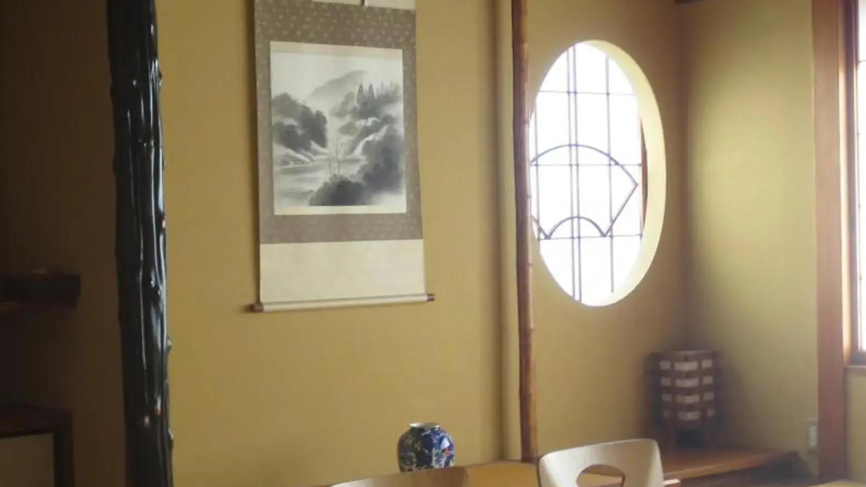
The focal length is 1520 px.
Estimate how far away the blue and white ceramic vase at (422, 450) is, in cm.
558.6
